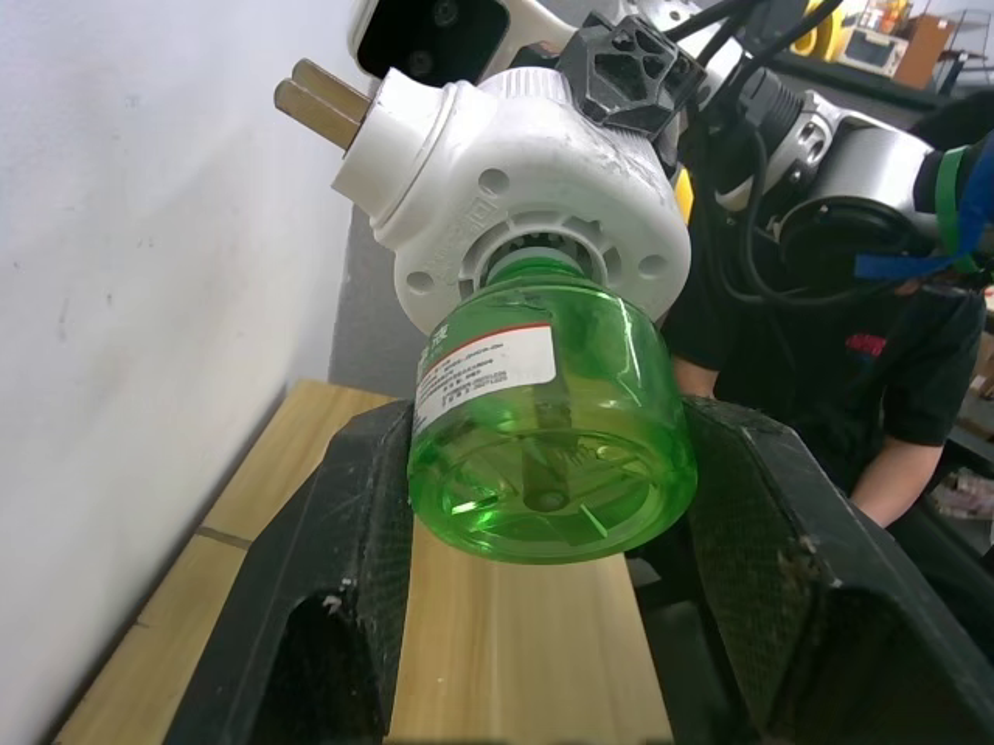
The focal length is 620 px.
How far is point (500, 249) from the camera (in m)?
0.118
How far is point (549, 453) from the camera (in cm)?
8.2
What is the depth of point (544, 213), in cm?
11.3
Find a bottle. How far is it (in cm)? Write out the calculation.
Pixel: (550, 452)
Opposite edges: (415, 411), (681, 411)
Apparent size = 681 - 415 = 266 px
True size ~ 3.7 cm
Depth = focal length * true size / apparent size = 620 * 3.7 / 266 = 8.6 cm
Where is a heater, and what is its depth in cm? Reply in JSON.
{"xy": [528, 187], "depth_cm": 10.9}
